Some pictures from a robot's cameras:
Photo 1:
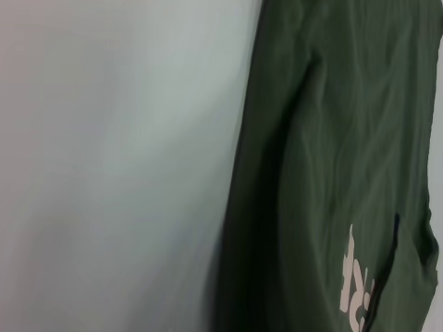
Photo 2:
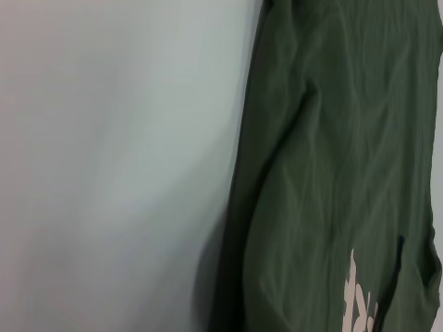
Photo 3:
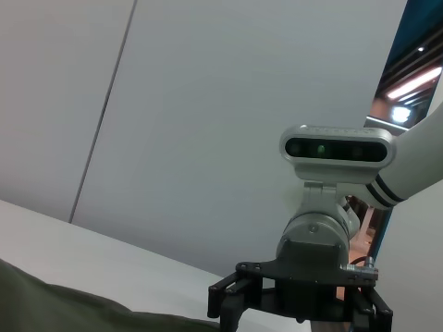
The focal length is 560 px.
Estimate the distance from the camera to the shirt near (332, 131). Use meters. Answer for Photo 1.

About 0.320 m.

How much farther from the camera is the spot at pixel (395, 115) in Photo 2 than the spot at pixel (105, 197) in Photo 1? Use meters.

0.336 m.

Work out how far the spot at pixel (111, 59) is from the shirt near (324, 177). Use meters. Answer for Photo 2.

About 0.176 m.

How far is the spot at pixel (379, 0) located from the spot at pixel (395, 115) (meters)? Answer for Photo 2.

About 0.099 m.

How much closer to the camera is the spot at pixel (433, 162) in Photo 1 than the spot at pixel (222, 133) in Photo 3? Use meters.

0.125 m.

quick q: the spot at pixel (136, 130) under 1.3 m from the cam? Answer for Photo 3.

Yes.

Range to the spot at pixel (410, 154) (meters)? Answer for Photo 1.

About 0.538 m.

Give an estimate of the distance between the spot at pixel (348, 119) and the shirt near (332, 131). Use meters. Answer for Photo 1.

About 0.017 m.

